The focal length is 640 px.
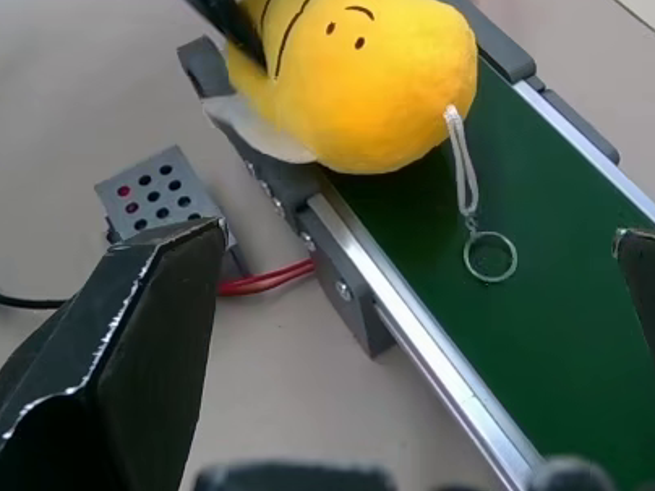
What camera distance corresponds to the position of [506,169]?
0.706 ft

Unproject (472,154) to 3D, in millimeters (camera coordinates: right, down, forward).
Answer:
(51, -31, 219)

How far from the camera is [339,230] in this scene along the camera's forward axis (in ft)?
0.694

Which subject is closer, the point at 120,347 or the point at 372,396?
the point at 120,347

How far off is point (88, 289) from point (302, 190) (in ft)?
0.493

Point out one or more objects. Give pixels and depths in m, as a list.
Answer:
- belt (547,303): 0.191 m
- toy (360,75): 0.172 m

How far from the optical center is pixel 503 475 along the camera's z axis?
0.577ft

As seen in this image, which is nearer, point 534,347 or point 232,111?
point 534,347

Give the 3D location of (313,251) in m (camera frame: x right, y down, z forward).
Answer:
(-0.004, 0.002, 0.229)

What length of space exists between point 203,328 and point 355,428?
0.161m

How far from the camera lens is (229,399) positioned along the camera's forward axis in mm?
254

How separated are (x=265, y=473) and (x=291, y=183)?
0.571 ft

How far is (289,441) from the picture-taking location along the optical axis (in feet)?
0.800

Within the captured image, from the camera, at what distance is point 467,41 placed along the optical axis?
0.174m

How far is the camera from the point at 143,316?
69 millimetres

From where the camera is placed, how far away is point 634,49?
318 millimetres

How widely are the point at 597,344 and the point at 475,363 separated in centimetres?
3.6
